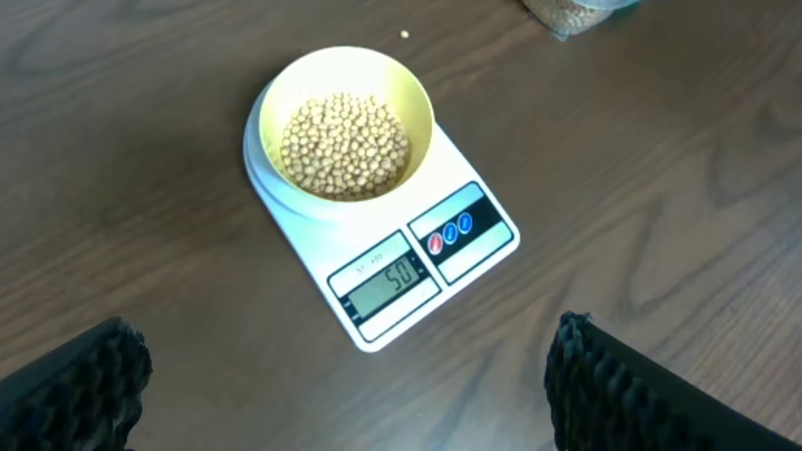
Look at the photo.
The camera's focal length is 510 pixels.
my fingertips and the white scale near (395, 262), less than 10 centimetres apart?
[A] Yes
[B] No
[B]
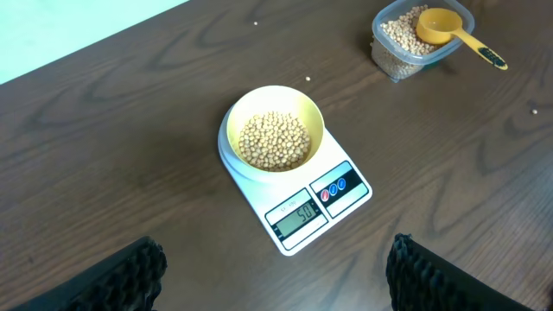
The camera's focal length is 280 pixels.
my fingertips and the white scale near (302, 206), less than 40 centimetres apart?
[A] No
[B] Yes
[B]
